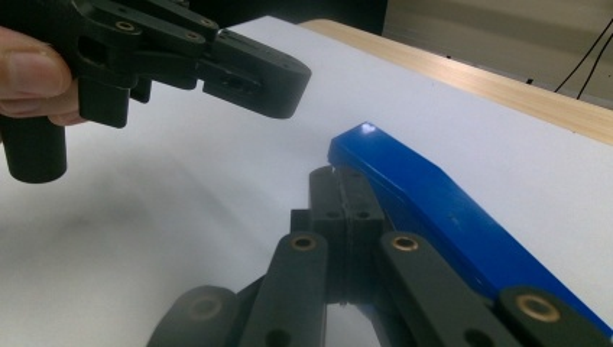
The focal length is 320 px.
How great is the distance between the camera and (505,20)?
1.12m

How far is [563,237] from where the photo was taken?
0.16m

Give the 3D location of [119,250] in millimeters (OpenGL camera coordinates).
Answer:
(-99, -41, -166)

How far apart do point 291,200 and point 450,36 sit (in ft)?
4.54

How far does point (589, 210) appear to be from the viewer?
17.3 cm

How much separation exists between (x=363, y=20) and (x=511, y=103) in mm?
884

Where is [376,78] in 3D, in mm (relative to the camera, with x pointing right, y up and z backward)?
(67, 90, -298)

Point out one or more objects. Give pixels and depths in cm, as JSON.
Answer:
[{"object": "stapler", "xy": [435, 203], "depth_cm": 11.2}]

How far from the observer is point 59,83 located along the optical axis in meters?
0.10

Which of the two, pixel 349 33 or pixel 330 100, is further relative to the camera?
pixel 349 33

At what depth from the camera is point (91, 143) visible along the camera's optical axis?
9.45 inches

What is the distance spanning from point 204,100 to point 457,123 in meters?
0.21

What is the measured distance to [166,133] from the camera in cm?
24.6

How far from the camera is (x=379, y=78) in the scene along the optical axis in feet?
0.98

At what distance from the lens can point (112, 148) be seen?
0.23 meters

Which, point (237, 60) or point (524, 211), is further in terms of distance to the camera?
point (524, 211)

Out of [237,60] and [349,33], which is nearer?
[237,60]

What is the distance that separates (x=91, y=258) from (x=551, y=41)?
1.38 meters
